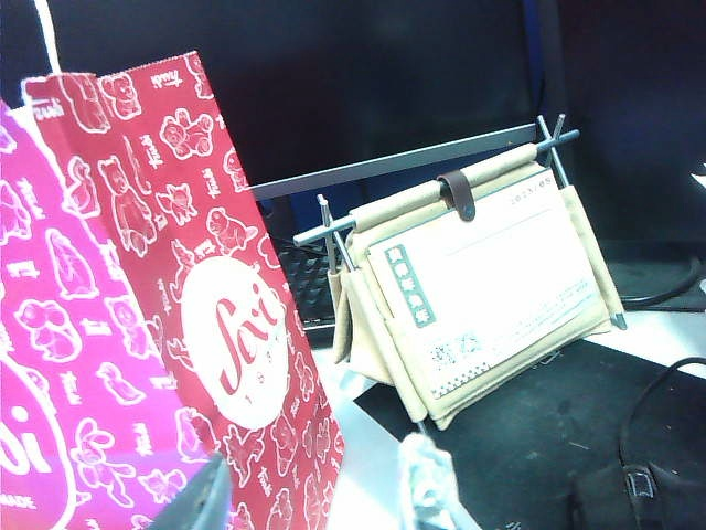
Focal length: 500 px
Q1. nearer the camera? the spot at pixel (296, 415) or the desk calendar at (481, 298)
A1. spot at pixel (296, 415)

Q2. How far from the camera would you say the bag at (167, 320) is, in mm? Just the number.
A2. 186

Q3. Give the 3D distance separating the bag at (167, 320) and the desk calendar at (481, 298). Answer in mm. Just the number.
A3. 231

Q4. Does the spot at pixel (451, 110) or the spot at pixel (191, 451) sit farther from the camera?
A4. spot at pixel (451, 110)

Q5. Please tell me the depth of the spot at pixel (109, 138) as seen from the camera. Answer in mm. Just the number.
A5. 173

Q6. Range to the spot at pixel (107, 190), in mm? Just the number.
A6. 167

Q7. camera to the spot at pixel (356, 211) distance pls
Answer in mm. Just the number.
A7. 334

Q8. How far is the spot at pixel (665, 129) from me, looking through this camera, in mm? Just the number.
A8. 395

